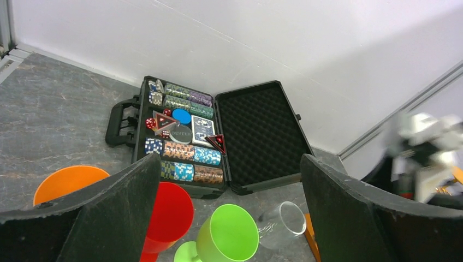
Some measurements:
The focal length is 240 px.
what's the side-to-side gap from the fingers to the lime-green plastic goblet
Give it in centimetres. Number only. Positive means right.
-1.1
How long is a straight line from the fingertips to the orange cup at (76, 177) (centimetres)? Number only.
24.3
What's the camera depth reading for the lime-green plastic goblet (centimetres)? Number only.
40.4
